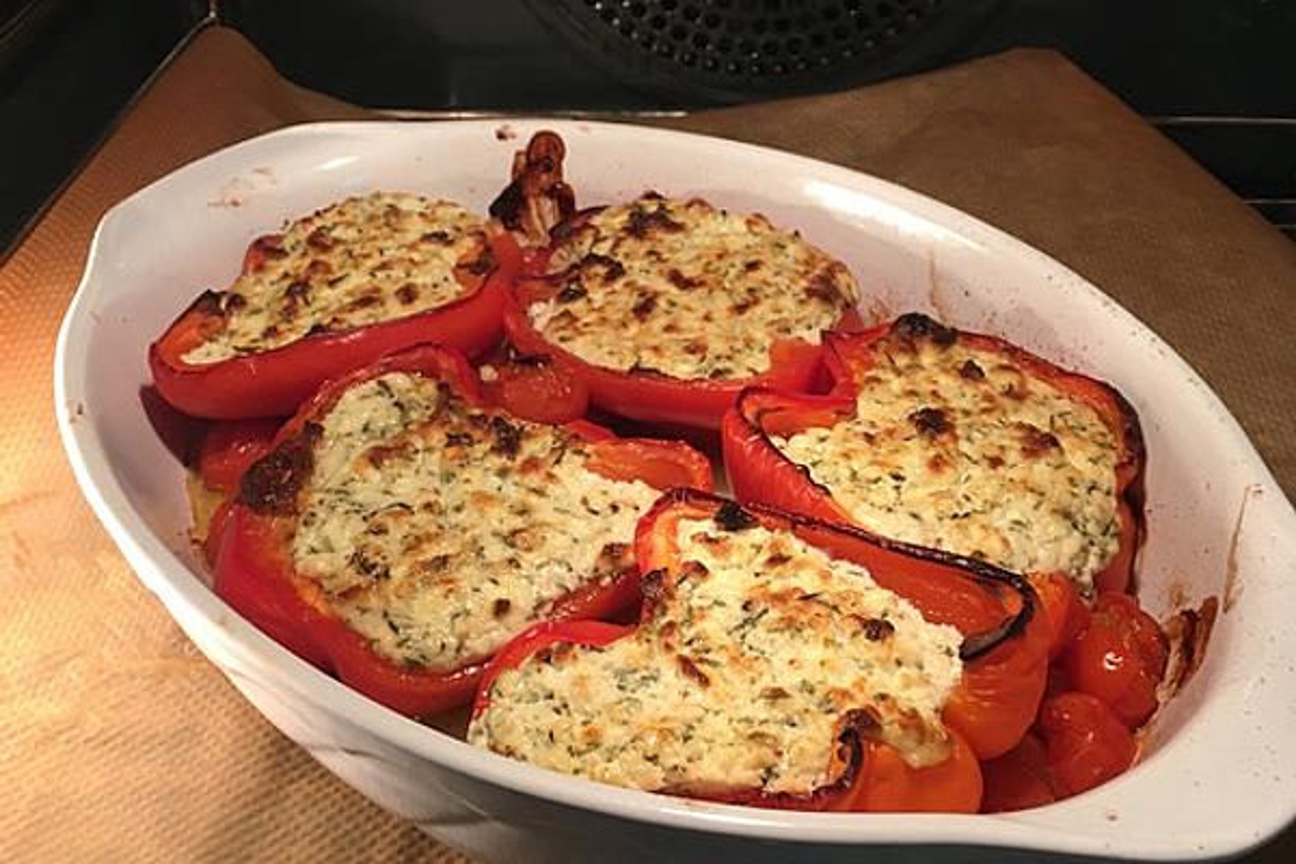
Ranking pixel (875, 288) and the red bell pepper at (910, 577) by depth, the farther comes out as pixel (875, 288).
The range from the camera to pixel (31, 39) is 0.599 m.
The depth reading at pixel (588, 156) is 0.561 m.
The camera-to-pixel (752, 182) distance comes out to 0.552 m.
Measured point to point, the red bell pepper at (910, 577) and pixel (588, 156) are 0.164 m apart.
